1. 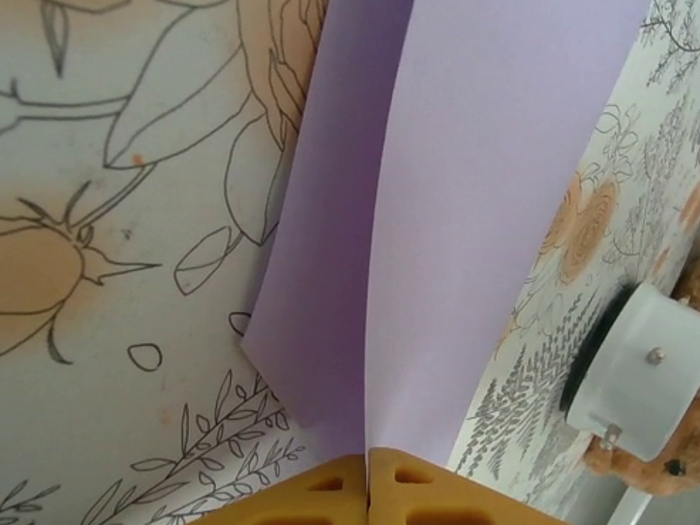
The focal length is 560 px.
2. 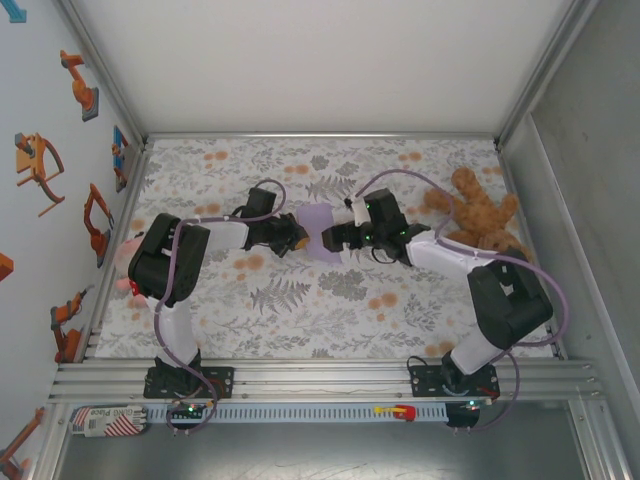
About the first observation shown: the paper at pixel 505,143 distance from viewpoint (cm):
11.8
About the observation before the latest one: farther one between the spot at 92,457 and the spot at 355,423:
spot at 355,423
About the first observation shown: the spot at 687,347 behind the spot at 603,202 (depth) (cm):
6.0
